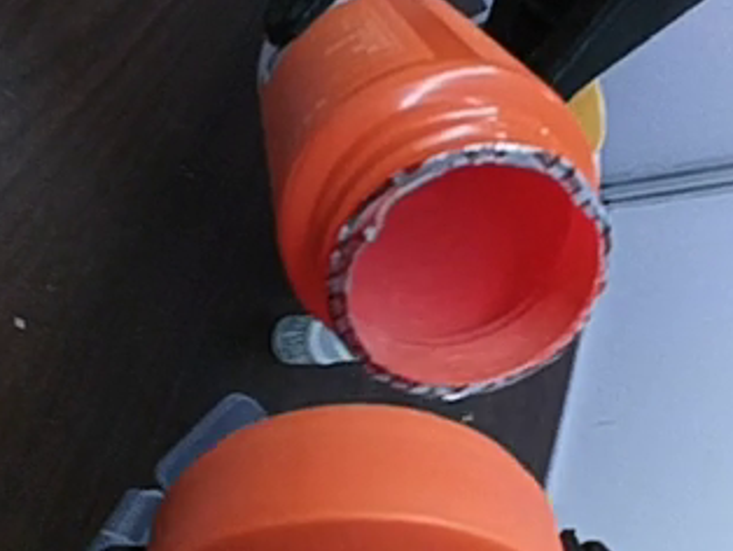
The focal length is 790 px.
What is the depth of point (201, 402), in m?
0.417
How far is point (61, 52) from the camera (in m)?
0.380
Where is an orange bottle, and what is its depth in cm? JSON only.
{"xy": [435, 178], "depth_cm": 10.7}
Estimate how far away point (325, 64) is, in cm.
13.5
